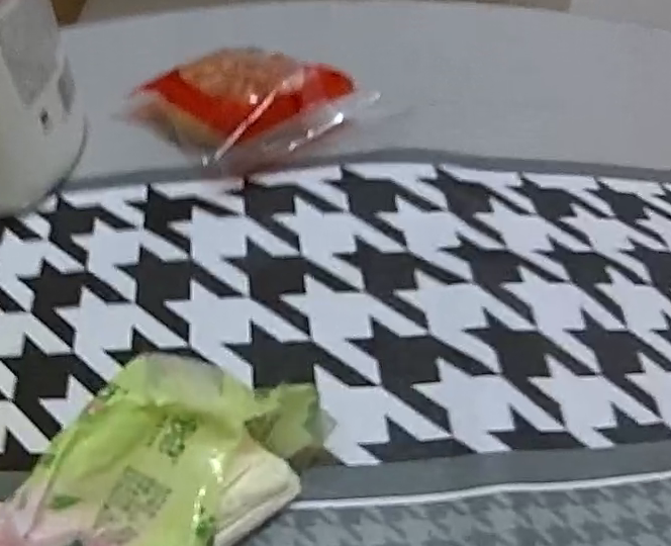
[request] Say the depth of the spot at pixel column 583, row 374.
[reply] It's about 179 millimetres away.
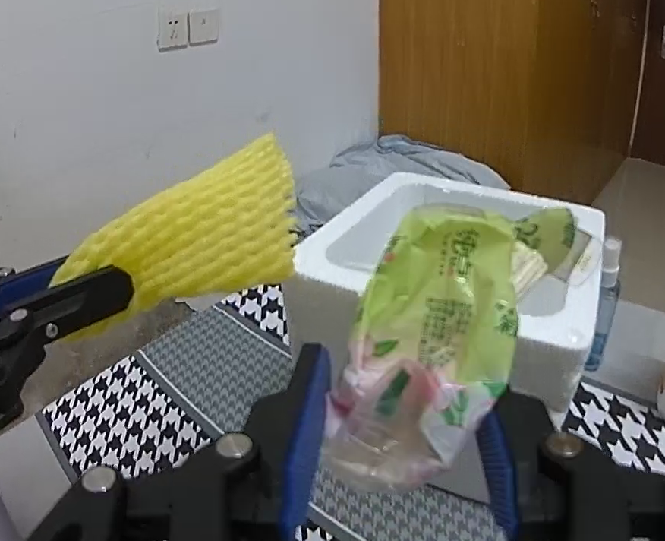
[request] Say the depth of the spot at pixel column 174, row 157.
[reply] It's about 1134 millimetres away.
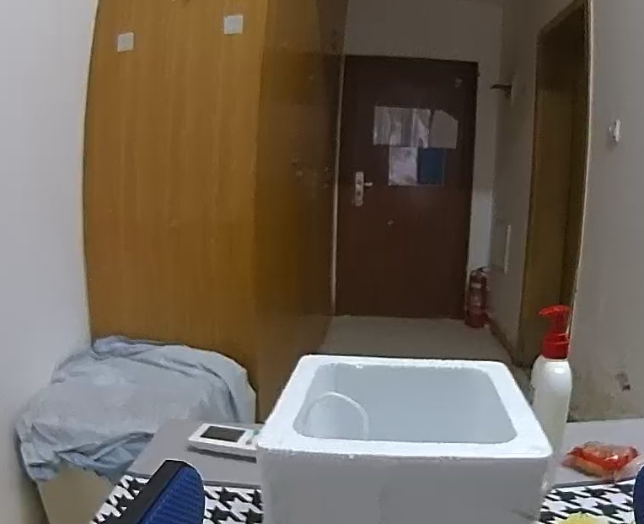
[request] Say the depth of the spot at pixel column 13, row 132.
[reply] It's about 1164 millimetres away.
